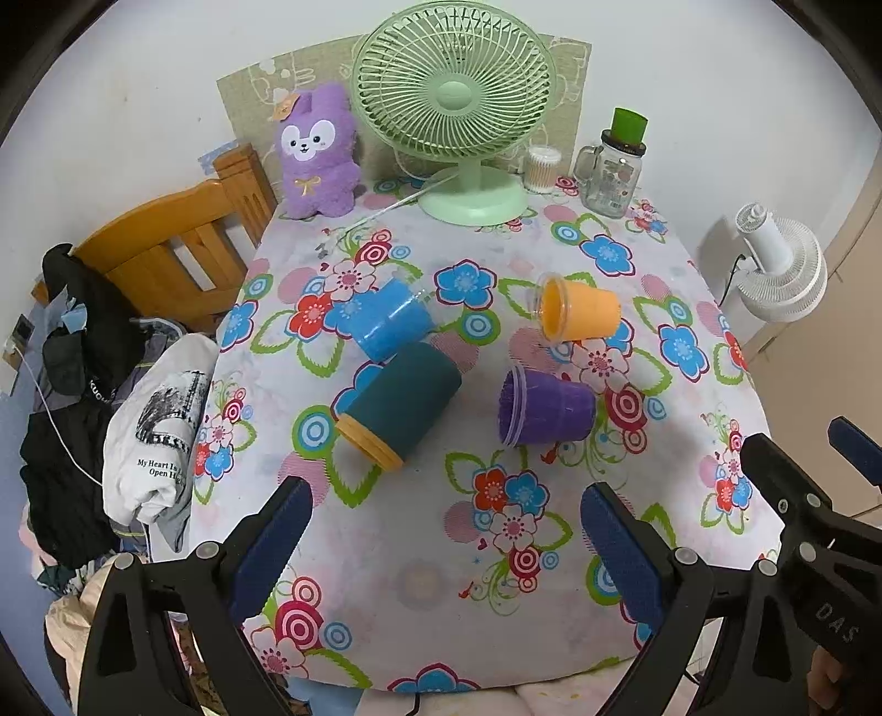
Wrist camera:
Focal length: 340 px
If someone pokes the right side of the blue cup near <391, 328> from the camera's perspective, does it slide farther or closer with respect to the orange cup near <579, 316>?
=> farther
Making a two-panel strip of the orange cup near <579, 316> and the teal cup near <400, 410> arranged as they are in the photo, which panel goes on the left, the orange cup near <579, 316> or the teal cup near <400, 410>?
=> the teal cup
